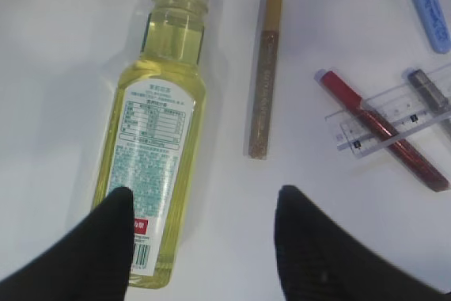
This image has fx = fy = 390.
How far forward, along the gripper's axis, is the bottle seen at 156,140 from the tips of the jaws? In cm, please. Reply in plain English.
The approach depth from the fingertips to the bottle seen at 156,140 is about 11.5 cm.

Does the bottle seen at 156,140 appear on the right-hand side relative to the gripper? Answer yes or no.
No

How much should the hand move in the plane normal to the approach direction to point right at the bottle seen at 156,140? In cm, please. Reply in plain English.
The in-plane displacement from the gripper axis to the bottle seen at 156,140 amounts to 2.9 cm left and 3.0 cm down.

